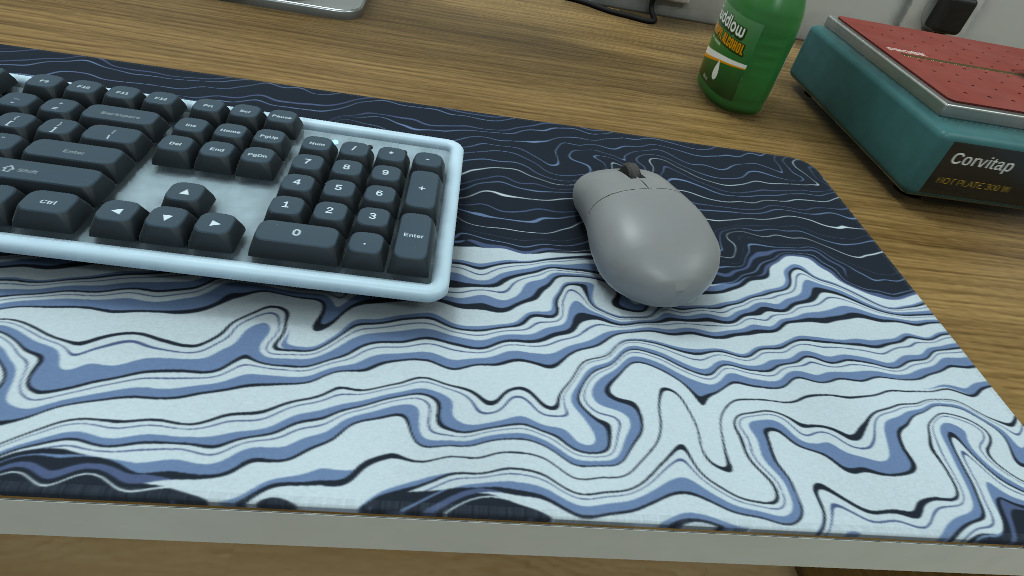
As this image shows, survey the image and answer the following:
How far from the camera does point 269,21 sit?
0.492m

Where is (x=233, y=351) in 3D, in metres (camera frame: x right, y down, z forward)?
(-0.109, 0.025, 0.234)

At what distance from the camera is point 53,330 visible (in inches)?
8.93

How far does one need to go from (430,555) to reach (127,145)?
2.688 ft

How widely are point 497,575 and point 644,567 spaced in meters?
0.245

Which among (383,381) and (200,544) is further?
(200,544)

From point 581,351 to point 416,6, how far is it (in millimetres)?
453

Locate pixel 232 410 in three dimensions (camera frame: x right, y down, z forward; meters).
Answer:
(-0.100, 0.044, 0.214)

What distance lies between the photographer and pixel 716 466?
0.232 meters

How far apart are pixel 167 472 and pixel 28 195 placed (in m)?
0.136

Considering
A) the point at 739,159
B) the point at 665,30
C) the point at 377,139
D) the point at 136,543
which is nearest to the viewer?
the point at 377,139

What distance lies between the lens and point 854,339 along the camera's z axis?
305mm

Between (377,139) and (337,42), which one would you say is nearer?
(377,139)

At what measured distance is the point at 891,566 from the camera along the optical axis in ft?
0.787

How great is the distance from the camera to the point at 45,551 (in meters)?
0.851

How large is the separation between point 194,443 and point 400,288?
0.304ft

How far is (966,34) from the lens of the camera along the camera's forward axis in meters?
0.724

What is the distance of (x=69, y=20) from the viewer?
43.2 cm

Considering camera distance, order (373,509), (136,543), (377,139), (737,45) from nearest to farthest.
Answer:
(373,509), (377,139), (737,45), (136,543)

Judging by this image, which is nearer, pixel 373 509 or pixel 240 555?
pixel 373 509

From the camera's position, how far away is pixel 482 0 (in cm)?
63.1

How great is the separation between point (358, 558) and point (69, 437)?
811 mm

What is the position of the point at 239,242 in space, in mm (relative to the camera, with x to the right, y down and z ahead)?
(-117, -20, 258)
